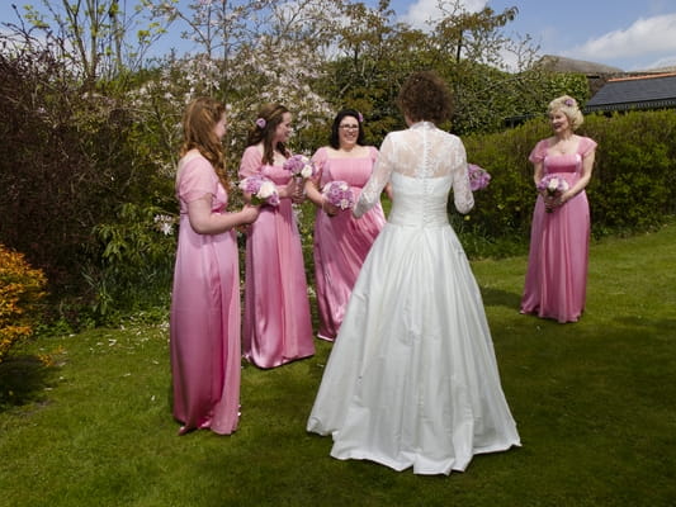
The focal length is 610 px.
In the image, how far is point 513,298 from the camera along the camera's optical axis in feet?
28.0

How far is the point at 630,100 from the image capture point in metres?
19.8

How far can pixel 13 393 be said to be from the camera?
17.4 ft

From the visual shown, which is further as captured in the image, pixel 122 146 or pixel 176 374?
pixel 122 146

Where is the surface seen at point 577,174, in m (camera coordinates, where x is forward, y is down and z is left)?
(7.20, -0.93, -2.81)

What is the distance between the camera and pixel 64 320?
24.8ft

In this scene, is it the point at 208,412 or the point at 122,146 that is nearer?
the point at 208,412

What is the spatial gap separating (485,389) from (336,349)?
1003mm

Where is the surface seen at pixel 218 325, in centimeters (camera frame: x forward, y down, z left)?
(428, 50, 83)

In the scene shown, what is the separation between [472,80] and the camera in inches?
667

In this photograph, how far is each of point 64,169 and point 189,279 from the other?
4.21 metres

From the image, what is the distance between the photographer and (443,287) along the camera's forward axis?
154 inches

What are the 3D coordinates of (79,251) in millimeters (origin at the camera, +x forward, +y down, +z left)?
(8168, -25, 3443)

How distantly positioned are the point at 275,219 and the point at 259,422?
2.14 m

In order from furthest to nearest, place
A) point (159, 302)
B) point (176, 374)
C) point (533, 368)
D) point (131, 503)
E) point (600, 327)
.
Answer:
point (159, 302)
point (600, 327)
point (533, 368)
point (176, 374)
point (131, 503)

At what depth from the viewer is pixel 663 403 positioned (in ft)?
16.1

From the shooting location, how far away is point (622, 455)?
409cm

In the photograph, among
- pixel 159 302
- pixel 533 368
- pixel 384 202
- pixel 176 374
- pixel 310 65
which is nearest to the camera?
pixel 176 374

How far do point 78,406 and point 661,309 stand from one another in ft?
22.0

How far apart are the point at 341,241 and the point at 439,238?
2721 mm

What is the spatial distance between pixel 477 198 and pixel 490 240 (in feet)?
3.04

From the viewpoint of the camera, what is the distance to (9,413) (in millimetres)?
5036
